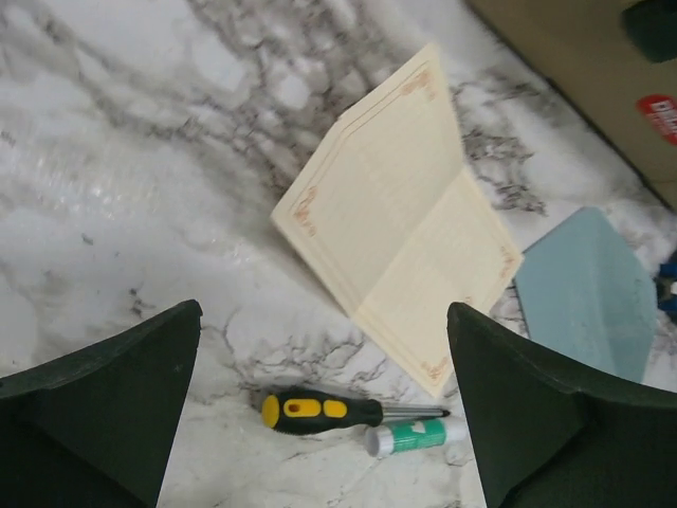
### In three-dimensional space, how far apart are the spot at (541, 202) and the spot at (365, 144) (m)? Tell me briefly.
I'd say 0.207 m.

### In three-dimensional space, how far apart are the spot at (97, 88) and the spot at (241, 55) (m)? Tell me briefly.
I'd say 0.078 m.

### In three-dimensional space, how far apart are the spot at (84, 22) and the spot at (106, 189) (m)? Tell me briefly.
I'd say 0.079 m.

